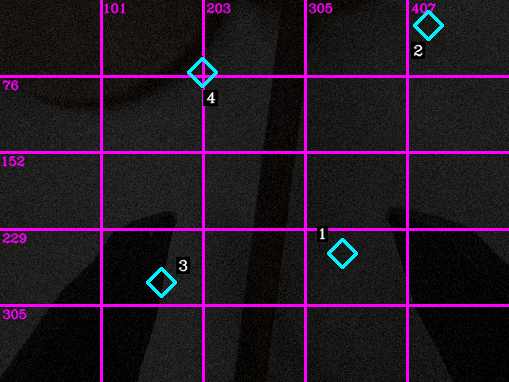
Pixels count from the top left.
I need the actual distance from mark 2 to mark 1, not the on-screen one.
About 11.8 cm
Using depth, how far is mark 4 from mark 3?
About 11.0 cm
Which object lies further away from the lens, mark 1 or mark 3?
Mark 1
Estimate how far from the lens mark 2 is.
About 14.9 cm
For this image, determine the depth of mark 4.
About 15.8 cm
